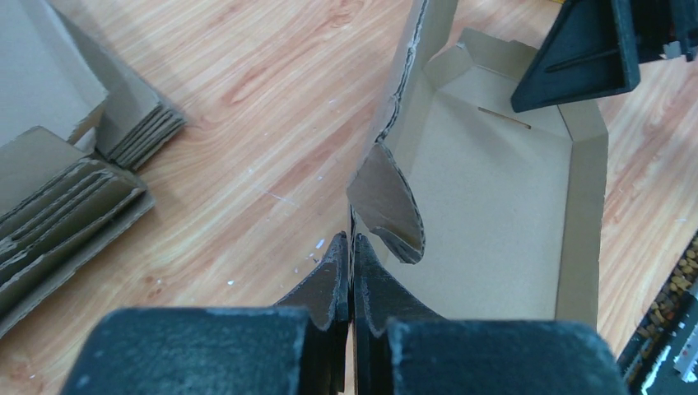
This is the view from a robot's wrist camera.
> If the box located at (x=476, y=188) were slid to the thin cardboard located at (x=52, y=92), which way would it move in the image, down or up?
up
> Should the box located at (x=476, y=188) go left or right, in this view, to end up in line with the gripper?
left
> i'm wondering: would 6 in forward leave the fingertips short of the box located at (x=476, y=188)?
no
